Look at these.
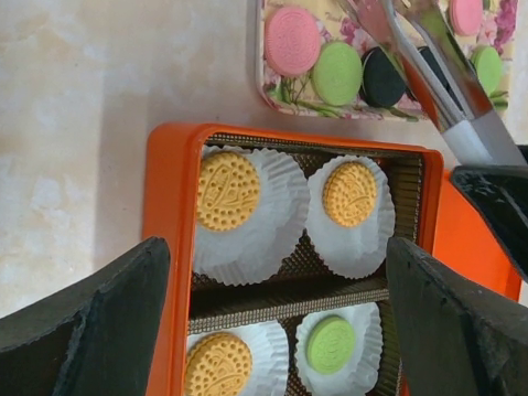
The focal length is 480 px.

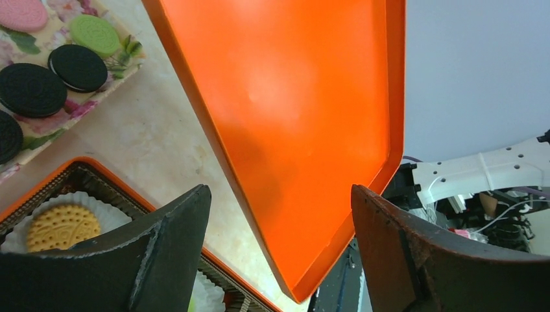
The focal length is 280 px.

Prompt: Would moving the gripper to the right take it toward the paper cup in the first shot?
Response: yes

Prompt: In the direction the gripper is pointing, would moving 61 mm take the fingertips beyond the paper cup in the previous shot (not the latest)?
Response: yes

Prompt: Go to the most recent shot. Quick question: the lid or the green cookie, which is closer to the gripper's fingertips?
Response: lid

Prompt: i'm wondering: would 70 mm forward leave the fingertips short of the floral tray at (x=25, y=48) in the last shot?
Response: yes

